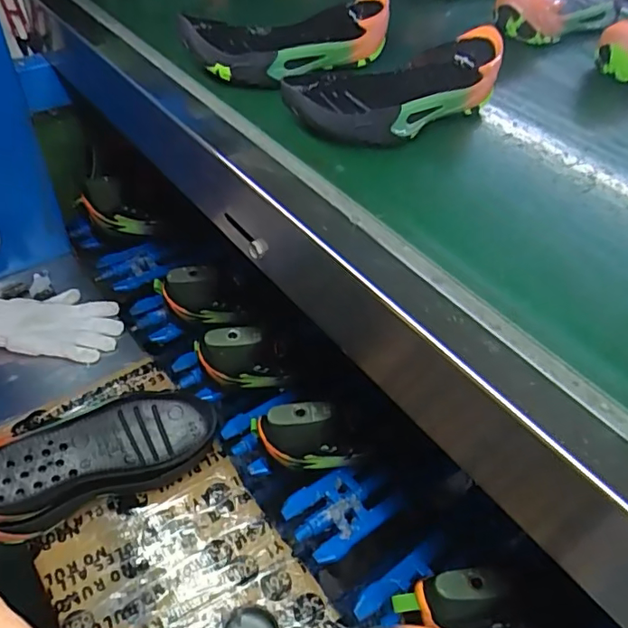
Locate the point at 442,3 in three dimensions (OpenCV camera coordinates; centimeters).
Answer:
(16.9, -41.2, 75.6)

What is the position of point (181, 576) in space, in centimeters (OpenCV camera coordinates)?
(-14.7, 28.9, 57.0)

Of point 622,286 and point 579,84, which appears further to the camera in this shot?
point 579,84

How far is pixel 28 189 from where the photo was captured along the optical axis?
0.87 m

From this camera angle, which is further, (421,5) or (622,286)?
(421,5)

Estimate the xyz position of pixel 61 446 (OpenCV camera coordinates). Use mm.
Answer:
(-293, 154, 600)

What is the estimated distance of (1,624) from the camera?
265mm

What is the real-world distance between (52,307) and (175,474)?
1.133ft

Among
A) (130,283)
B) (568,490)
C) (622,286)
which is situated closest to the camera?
(622,286)

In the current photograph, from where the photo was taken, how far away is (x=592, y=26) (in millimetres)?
704

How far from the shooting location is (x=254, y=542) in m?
0.60

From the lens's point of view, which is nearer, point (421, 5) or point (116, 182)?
point (421, 5)

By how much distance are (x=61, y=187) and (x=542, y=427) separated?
0.90m

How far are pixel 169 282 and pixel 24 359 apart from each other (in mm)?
240

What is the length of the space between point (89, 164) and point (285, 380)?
1.659 ft

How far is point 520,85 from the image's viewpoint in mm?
672

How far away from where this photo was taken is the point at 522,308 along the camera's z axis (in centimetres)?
36.7

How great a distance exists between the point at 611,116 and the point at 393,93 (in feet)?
0.84

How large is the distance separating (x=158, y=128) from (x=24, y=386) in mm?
527

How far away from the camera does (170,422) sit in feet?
2.14

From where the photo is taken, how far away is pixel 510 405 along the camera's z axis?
29.8 centimetres

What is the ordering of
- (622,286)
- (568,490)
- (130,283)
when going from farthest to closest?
(130,283) → (568,490) → (622,286)

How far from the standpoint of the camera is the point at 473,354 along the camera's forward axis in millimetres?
324
